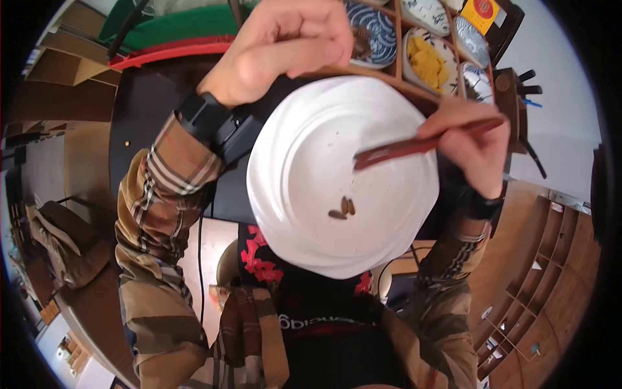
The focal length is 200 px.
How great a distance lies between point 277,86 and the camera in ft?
0.526

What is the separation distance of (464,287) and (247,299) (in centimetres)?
37.4

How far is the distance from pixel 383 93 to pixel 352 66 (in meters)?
0.042

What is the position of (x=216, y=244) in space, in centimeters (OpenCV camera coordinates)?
(-47.8, 27.8, 101.1)

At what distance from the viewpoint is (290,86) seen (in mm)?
161

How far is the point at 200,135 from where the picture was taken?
14.8 cm

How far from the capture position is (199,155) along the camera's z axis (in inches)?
6.12

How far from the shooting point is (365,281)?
0.416m

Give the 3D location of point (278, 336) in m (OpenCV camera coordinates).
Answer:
(-0.031, 0.176, 0.199)

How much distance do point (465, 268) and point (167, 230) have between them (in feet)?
1.347

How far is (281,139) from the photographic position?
0.176 meters

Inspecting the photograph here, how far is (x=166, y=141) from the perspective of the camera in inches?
5.51

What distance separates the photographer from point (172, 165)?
0.491 feet

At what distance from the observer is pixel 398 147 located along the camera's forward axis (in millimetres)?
152

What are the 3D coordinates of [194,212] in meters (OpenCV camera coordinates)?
(-0.119, 0.020, 0.196)

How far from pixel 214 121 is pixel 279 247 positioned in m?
0.138
